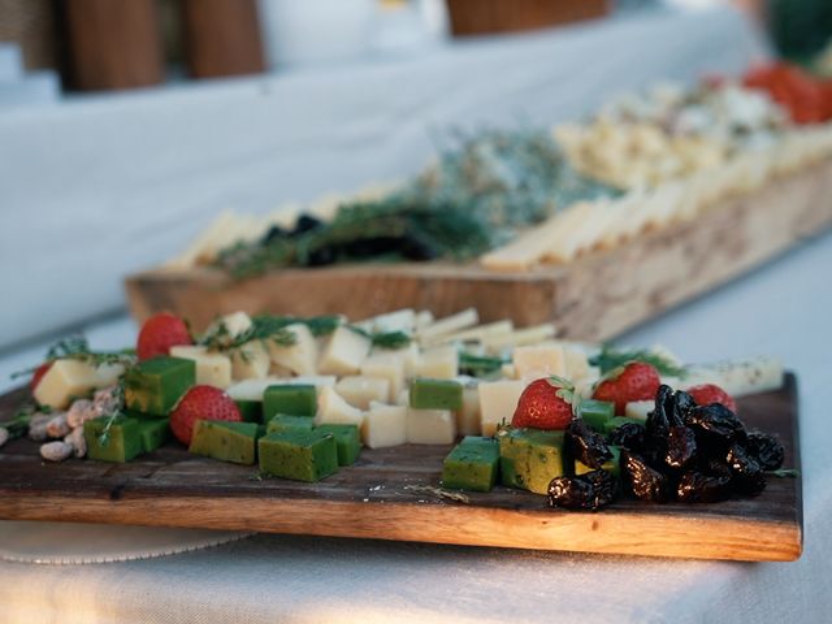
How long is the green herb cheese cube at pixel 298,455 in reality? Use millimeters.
29 millimeters.
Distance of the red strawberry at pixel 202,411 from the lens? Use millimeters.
732 millimeters.
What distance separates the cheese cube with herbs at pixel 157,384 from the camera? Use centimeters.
73.0 centimeters.
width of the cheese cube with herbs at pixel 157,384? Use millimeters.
22 millimeters.
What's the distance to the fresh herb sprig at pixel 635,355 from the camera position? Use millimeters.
782 millimeters.
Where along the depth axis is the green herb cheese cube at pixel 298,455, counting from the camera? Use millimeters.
684 millimeters.
